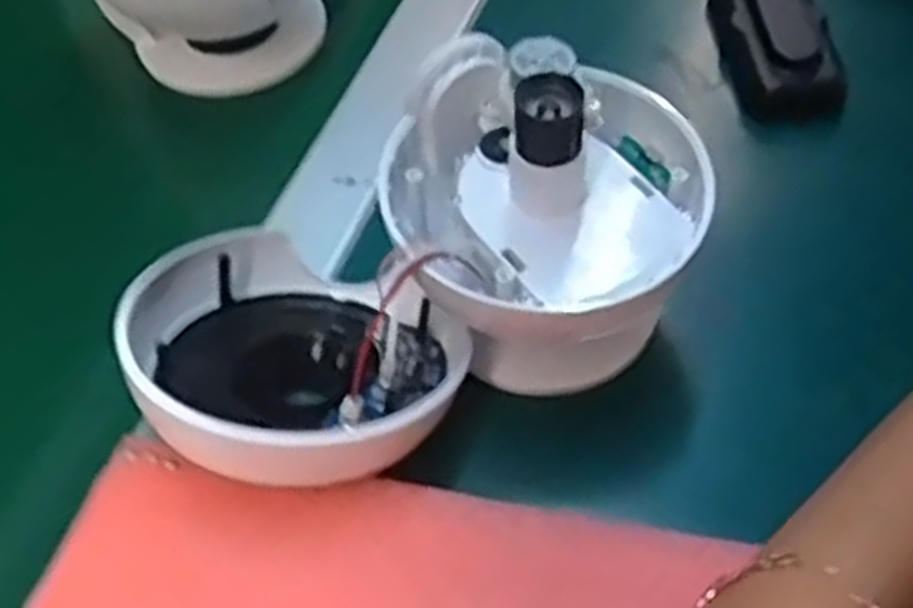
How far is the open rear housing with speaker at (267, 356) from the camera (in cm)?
37.4
